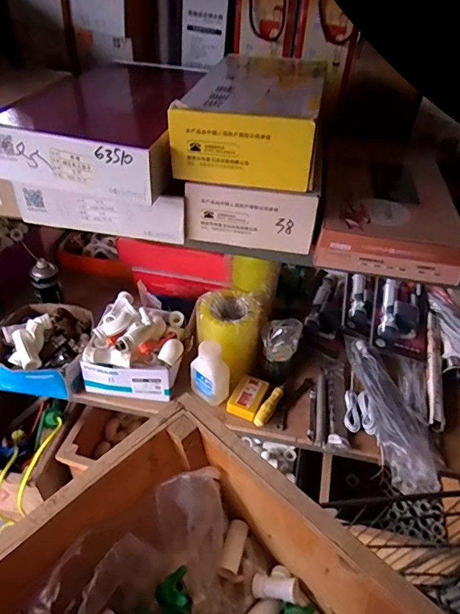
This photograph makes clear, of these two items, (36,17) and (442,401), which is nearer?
(36,17)

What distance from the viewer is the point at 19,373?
934 millimetres

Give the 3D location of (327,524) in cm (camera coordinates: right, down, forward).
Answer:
(7.7, 17.3, 35.6)

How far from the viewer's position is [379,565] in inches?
12.94

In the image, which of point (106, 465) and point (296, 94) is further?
point (296, 94)

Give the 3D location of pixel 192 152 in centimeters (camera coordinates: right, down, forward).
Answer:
(-4.5, -18.8, 54.7)

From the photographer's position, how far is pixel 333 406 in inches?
39.56

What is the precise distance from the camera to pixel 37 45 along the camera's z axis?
0.911 metres

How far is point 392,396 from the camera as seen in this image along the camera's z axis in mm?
1022

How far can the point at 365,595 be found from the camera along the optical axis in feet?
1.144

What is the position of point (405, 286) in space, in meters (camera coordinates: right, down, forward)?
(0.507, -0.060, 1.289)

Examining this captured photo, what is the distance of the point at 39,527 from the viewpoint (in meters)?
0.384

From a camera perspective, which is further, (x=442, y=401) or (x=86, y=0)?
(x=442, y=401)

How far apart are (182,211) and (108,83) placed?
458 millimetres

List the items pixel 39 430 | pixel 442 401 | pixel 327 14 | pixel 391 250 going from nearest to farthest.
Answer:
pixel 391 250 < pixel 327 14 < pixel 442 401 < pixel 39 430

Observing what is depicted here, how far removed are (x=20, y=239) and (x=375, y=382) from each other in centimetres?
98.7

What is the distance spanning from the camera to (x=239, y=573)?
0.493 meters

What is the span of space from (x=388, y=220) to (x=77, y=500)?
49.4cm

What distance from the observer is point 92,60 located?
3.005ft

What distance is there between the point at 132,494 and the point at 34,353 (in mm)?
615

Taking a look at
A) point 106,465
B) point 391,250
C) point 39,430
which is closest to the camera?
point 106,465

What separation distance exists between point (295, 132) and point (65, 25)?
0.642 meters

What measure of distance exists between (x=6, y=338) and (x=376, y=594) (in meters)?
0.886
